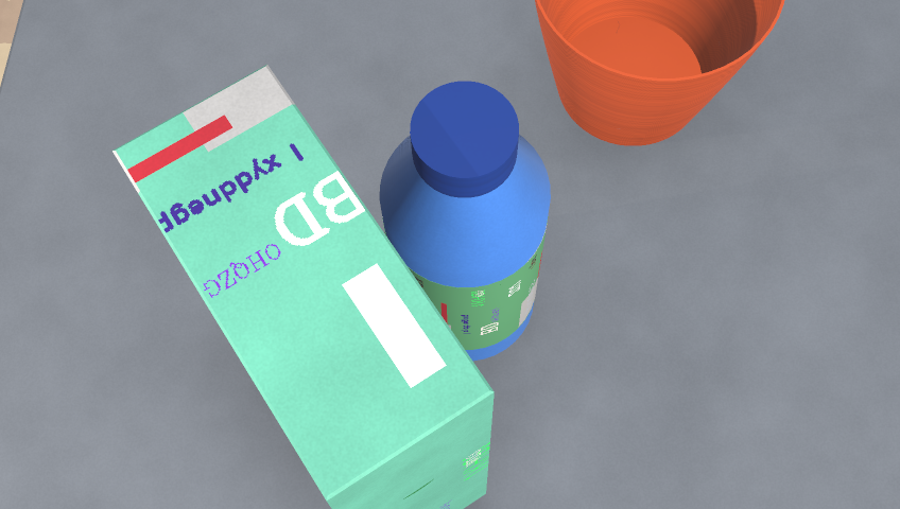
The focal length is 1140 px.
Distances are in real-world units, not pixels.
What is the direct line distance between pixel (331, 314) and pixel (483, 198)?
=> 6.3 centimetres.
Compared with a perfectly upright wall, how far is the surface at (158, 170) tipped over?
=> 90 degrees.
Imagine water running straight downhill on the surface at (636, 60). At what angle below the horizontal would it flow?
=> 0 degrees.
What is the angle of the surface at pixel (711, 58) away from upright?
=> 12 degrees.
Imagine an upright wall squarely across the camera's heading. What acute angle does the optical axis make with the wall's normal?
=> 68 degrees.
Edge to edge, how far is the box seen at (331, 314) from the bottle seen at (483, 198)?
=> 0.9 centimetres.
